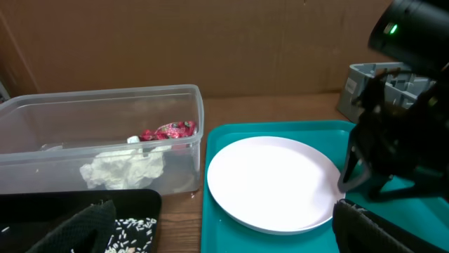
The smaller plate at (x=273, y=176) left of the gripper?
No
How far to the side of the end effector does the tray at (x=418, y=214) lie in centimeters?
24 to the right
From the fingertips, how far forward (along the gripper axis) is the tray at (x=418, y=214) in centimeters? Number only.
14
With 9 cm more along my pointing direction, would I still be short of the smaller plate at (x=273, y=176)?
Yes
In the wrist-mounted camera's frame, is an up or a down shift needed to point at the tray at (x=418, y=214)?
down
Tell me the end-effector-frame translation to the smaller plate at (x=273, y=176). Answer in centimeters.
7 to the right, 14 down and 20 forward
